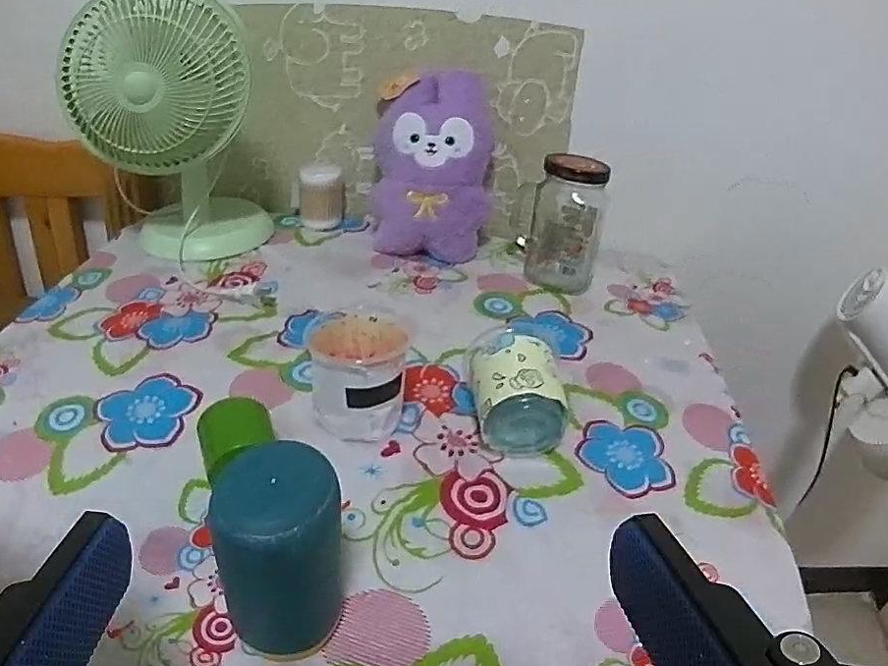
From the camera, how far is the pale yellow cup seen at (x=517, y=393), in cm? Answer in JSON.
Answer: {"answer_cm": 39.4}
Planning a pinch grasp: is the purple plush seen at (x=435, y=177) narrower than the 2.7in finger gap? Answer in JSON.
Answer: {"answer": false}
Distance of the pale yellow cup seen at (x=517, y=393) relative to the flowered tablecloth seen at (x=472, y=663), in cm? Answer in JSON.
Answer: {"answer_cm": 17.9}
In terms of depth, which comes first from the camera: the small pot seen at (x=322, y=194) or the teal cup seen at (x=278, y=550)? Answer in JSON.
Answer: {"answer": "teal cup"}
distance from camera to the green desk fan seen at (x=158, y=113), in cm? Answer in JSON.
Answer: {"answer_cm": 55.1}
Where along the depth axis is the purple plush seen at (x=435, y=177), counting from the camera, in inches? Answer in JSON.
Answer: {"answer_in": 25.8}
